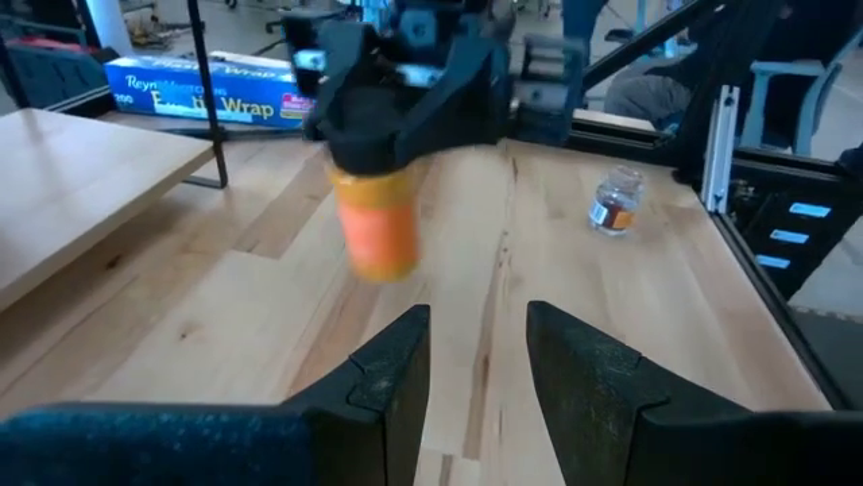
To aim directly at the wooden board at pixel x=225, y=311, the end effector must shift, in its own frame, down.
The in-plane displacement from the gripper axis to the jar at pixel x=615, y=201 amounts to 161 mm to the right and 47 mm down.
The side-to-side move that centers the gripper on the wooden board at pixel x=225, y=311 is 156 mm to the left.
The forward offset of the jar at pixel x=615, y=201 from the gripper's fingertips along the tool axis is 309 mm.
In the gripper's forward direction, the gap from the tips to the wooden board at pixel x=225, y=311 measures 171 mm.
